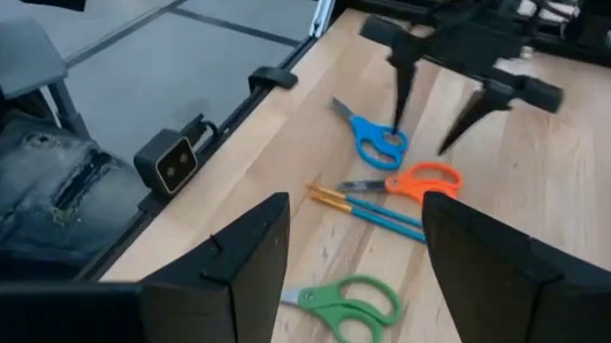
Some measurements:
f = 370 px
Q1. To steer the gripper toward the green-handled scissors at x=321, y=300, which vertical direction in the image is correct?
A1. down

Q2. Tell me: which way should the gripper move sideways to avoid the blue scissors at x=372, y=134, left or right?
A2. left

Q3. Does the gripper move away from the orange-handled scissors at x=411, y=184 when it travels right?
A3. No

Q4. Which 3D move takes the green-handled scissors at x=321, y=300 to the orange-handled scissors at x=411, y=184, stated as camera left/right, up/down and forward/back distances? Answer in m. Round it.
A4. 0.09 right, 0.08 up, 0.08 forward

